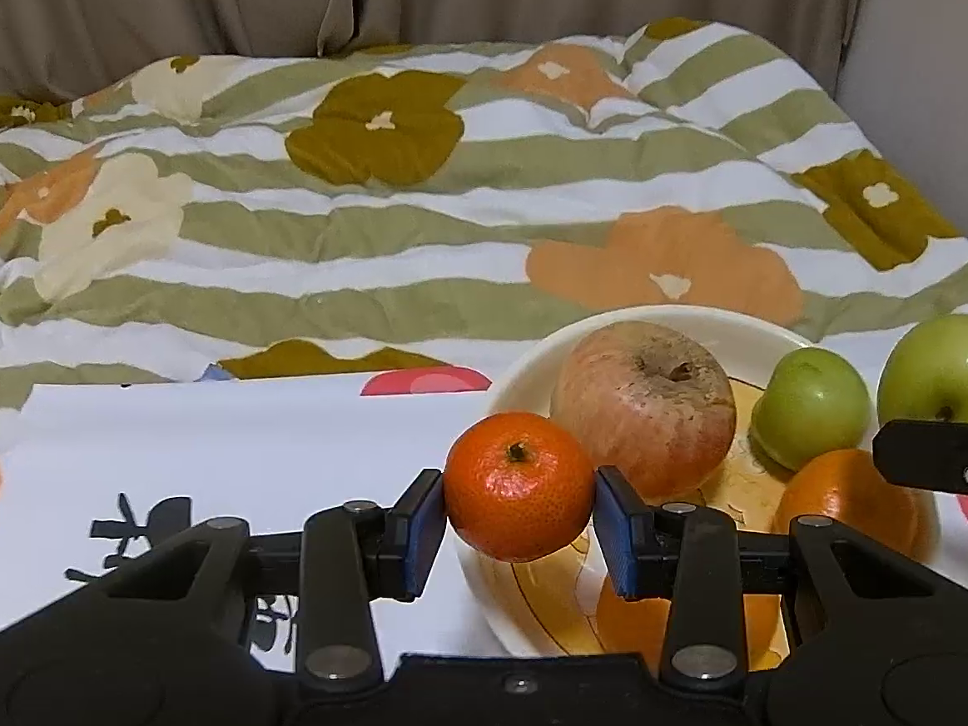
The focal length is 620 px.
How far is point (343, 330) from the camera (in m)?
0.599
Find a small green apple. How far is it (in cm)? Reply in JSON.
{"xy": [810, 406], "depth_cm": 23.5}
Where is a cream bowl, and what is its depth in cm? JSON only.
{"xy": [531, 360], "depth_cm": 26.8}
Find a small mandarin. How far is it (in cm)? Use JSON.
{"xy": [518, 485], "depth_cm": 13.4}
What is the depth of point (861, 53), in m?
1.084
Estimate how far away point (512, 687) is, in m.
0.061
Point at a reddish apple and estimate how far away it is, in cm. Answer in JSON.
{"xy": [643, 402], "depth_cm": 21.1}
